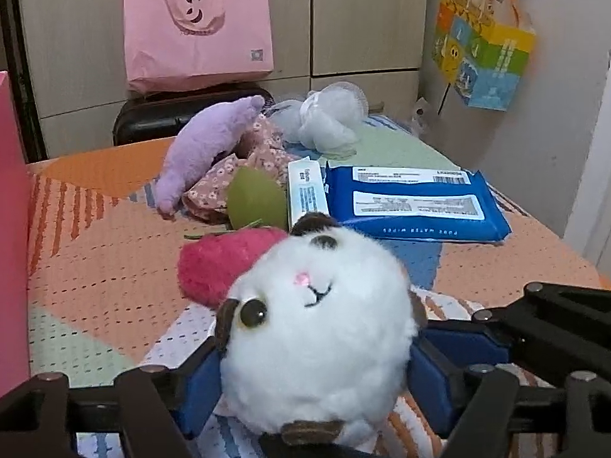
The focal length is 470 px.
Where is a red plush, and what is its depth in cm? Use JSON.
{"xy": [219, 264], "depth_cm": 23.7}
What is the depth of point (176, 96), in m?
0.951
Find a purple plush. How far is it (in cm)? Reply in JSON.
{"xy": [206, 145], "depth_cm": 32.4}
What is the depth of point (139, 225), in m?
0.320
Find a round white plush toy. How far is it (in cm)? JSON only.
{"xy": [317, 327], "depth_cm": 13.1}
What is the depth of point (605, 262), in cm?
93.3
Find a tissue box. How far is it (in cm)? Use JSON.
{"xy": [303, 192], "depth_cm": 28.1}
